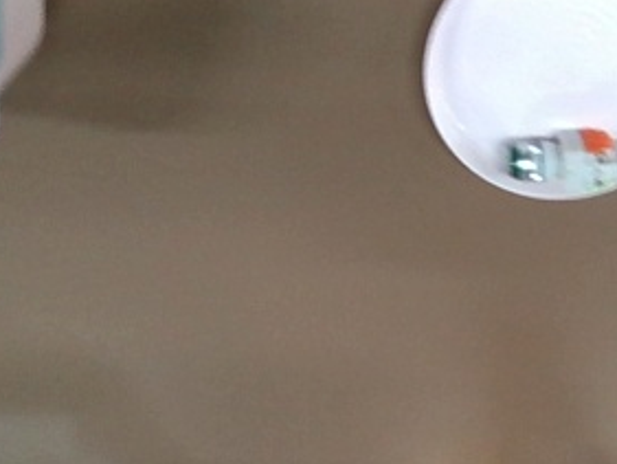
Q: how far away is pixel [394, 297] from pixel [534, 146]
Answer in centimetres.
A: about 17.1 centimeters
Q: What distance is pixel [247, 414] from the camera at, in centimetres?
A: about 74.4 centimeters
Q: Pixel [299, 447] — depth, in centimetres?
A: about 75.7 centimeters
Q: Tell me how far into the scene pixel [556, 267] sits, measured from the camera. Answer in centimetres.
A: about 62.6 centimeters
Q: For this image, determine the depth of pixel [394, 297]. Answer in centimetres.
A: about 66.0 centimeters
Q: Depth reading at pixel [534, 146], in centimetres?
A: about 56.0 centimeters
Q: How far into the scene is pixel [82, 333], counting from the camera, in centimetres?
A: about 71.9 centimeters
Q: what is distance of pixel [64, 432] to the camera
Answer in centimetres.
A: about 78.3 centimeters
